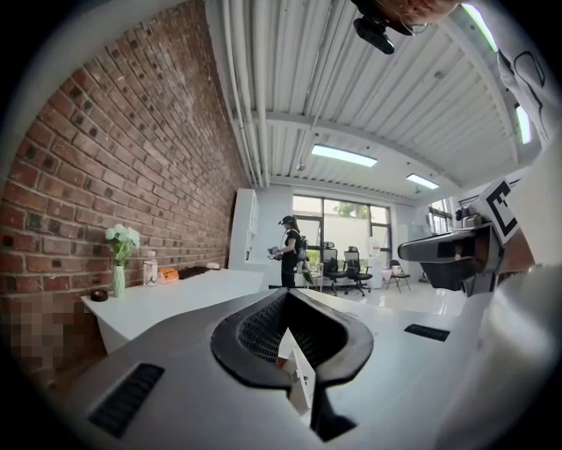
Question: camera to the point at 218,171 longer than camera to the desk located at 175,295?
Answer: yes

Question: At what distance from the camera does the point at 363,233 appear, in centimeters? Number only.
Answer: 373.1

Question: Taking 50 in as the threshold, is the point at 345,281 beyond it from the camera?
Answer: yes

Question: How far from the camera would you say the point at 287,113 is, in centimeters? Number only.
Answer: 164.7

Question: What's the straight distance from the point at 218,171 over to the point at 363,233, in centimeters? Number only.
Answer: 405.8

